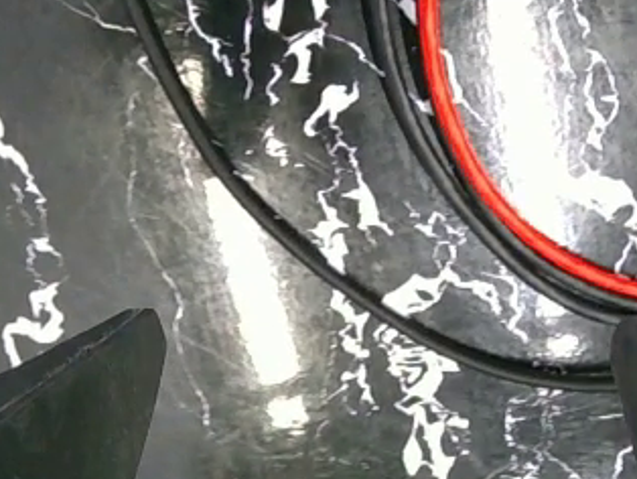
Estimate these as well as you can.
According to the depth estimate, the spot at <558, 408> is 12 inches from the camera.
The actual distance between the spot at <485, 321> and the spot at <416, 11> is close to 5 inches.
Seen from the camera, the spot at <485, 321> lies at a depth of 12 inches.
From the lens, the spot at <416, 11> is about 10 inches away.
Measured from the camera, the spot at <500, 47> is 11 inches away.
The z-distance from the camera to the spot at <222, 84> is 11 inches.
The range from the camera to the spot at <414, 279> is 12 inches.
